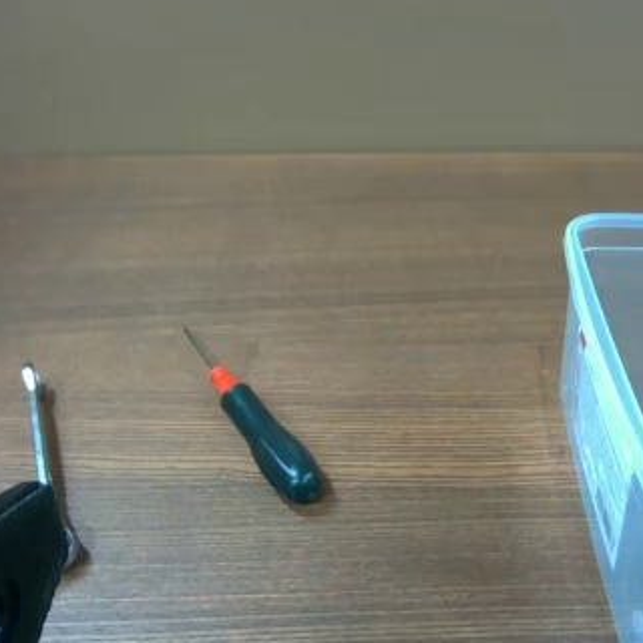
Query: Is the screwdriver still farther away than 9.9cm along the line the tool tip is pointing? True or false?
Result: True
Query: Where is the screwdriver left-right relative to the gripper fingers, and how far? (in cm)
Result: 4 left
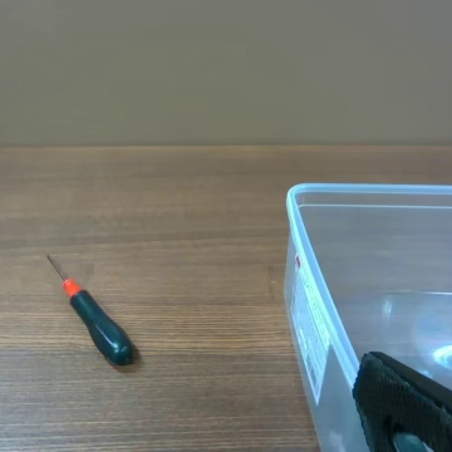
Query: Is the screwdriver still farther away than 30cm along the line the tool tip is pointing? True or false?
Result: False
Query: Where is the container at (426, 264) left-right relative to the gripper fingers, and how far? (in cm)
Result: 21 right
